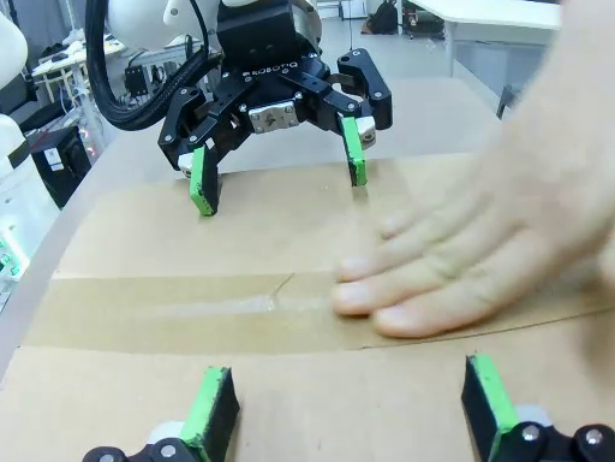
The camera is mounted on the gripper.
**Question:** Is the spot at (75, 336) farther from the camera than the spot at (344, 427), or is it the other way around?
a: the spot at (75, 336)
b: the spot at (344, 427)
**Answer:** a

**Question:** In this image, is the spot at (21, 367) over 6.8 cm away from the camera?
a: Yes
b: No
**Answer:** a

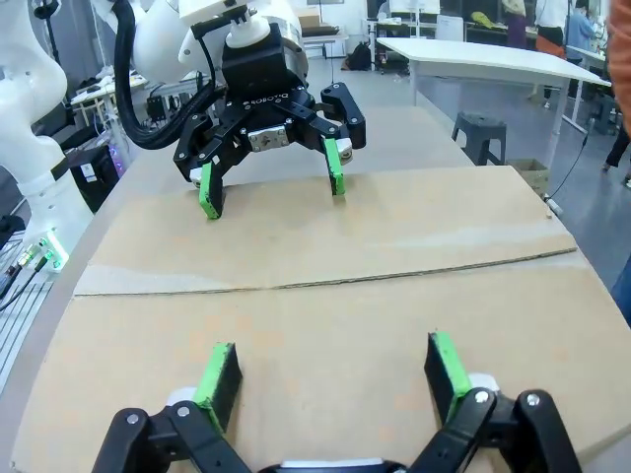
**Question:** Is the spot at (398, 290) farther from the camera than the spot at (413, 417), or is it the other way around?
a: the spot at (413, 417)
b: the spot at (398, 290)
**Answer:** b

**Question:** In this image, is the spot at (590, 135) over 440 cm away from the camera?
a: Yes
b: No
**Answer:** b

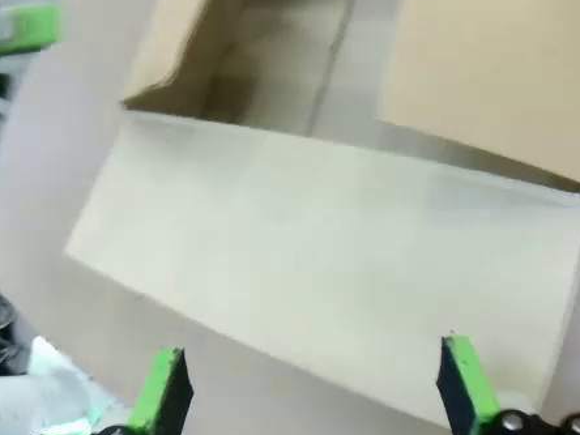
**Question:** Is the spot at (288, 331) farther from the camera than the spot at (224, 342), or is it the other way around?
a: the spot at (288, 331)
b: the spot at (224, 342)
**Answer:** b

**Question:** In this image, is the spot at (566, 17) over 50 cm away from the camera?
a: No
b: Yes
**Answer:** a

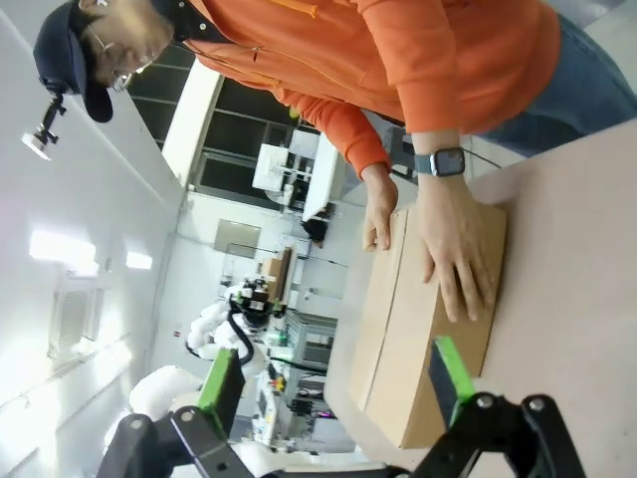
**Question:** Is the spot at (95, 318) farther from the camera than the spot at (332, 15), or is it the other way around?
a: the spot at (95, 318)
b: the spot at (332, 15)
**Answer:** a

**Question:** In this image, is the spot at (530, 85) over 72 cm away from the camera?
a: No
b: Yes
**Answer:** a

